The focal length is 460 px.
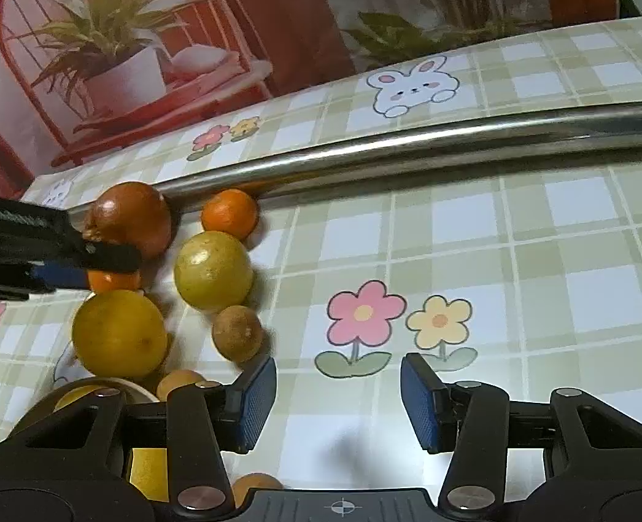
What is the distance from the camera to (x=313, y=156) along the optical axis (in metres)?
0.28

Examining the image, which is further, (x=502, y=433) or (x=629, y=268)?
(x=629, y=268)

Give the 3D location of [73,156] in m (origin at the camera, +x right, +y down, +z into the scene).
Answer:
(-0.462, -0.191, 0.752)

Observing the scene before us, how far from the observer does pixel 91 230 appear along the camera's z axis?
0.30 meters

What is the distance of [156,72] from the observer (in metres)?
0.62

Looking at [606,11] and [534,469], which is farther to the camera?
[606,11]

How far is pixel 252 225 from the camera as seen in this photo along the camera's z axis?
0.973ft

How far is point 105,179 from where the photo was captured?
1.587 ft

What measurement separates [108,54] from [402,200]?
56.3 centimetres

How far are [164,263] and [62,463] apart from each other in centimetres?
27.6

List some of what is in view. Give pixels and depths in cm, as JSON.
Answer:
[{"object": "counter", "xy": [574, 257], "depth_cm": 19.6}]

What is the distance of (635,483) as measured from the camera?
52mm

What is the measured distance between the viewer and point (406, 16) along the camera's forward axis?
0.53 meters

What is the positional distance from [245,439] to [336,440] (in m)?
0.10

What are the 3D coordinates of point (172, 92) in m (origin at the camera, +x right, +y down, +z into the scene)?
(-0.229, -0.257, 0.648)

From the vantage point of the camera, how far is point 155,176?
42.8cm

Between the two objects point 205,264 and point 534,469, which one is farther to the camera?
point 205,264

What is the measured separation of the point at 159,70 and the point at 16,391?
499 millimetres
